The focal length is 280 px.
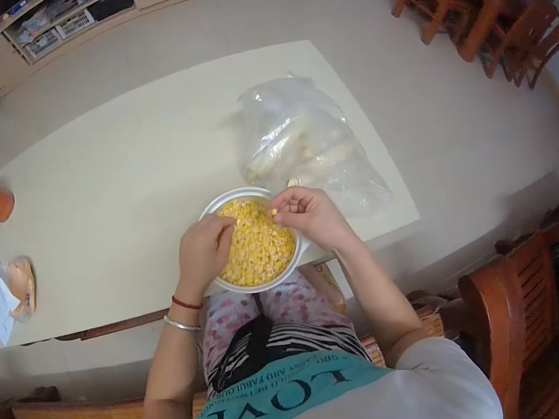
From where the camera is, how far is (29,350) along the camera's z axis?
2.730 feet

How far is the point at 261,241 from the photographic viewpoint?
0.49 m

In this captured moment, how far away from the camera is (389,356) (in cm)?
35.9

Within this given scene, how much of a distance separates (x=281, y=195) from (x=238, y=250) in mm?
135

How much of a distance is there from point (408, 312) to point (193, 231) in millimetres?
352

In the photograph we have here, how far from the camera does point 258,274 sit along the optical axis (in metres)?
0.45

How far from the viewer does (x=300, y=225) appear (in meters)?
0.39

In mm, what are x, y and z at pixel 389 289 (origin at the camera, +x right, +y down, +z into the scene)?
(166, 113, 376)

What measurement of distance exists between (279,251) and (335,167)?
0.21 m

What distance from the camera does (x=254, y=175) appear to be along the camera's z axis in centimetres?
53.9

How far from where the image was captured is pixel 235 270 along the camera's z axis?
1.456ft

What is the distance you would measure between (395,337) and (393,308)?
0.05 metres

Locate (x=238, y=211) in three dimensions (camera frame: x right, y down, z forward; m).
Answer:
(-0.072, 0.004, 0.490)

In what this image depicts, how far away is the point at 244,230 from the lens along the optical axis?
0.48 m

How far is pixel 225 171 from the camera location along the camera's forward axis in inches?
23.00

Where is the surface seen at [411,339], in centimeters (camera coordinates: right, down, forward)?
(21.4, 19.2, 36.1)
